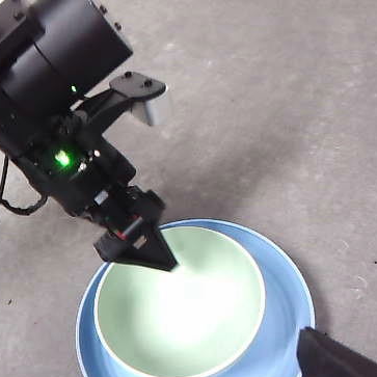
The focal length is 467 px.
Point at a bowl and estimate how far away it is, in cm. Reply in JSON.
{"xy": [185, 306], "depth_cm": 42.2}
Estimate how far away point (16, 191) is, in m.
0.585
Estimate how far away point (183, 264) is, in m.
0.426
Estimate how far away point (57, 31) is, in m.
0.258
